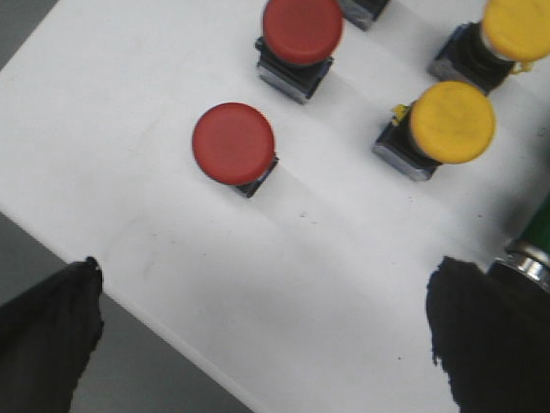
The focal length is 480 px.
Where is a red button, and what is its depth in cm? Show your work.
Pixel: (302, 19)
Edge pixels: (263, 24), (342, 24)
Size in the image = 342 - 263 = 79 px
Physical size ~ 3.6 cm
Depth = focal length * physical size / size in the image = 480 * 3.6 / 79 = 21.9 cm
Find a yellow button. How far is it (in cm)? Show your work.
Pixel: (454, 118)
Edge pixels: (410, 122), (495, 122)
Size in the image = 495 - 410 = 85 px
Physical size ~ 3.8 cm
Depth = focal length * physical size / size in the image = 480 * 3.8 / 85 = 21.5 cm
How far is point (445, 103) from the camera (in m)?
0.221
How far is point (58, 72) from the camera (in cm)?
29.3
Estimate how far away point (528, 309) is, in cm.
9.1
